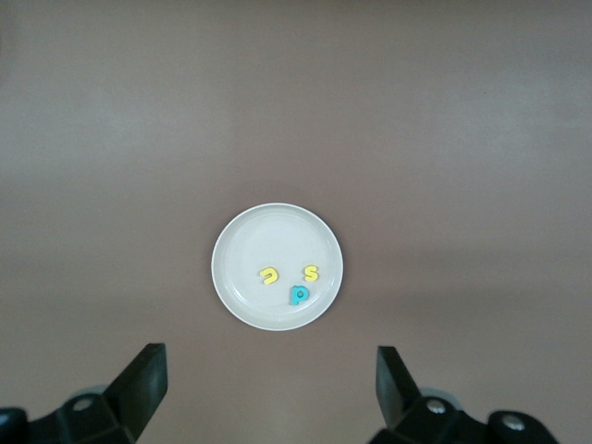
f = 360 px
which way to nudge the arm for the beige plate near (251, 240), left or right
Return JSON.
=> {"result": "left"}
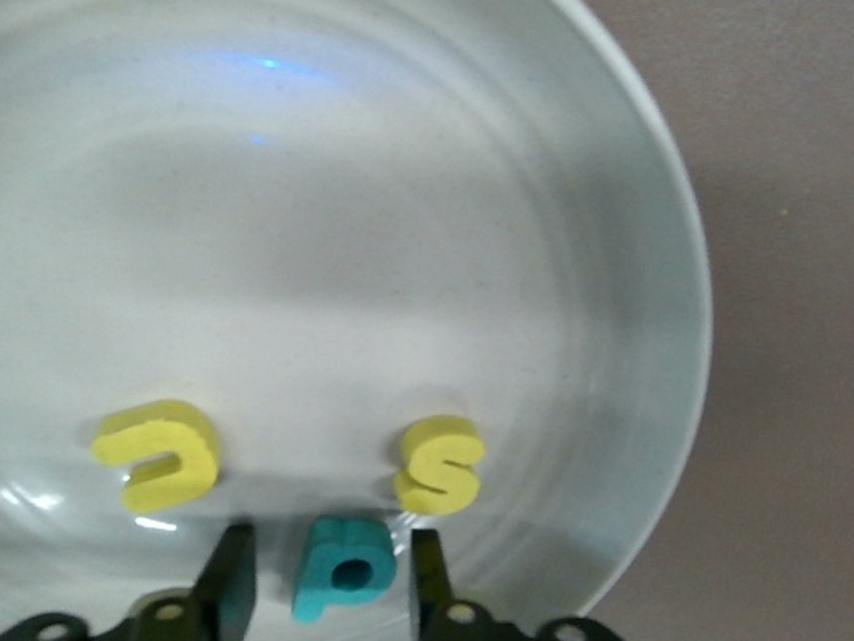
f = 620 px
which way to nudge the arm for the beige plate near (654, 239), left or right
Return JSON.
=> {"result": "right"}
